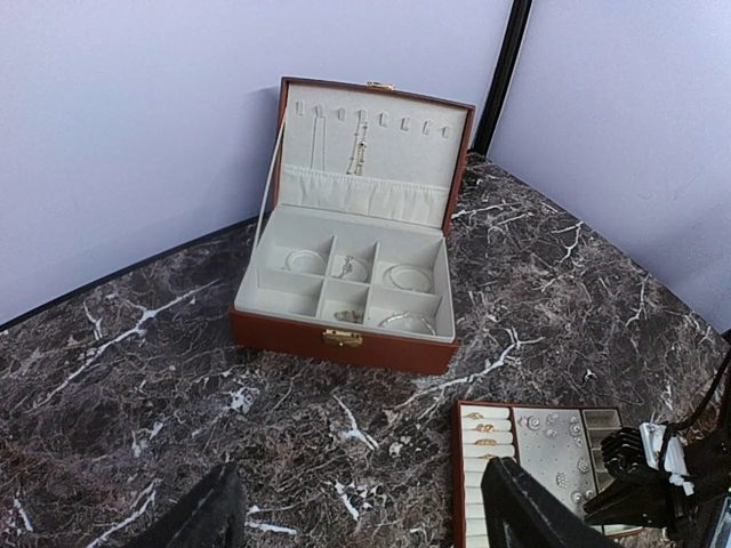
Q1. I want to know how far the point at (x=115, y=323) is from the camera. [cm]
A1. 40.4

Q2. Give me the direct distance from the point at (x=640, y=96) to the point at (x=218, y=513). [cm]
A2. 84.7

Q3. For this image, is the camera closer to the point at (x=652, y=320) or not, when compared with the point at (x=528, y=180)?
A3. Yes

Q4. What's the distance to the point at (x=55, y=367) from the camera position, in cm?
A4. 34.8

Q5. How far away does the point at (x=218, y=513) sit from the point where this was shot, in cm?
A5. 7.4

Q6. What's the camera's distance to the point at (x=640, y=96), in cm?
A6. 55.7

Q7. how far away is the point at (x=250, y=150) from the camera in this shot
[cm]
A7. 51.6

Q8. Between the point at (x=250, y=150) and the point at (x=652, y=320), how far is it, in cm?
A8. 68.7

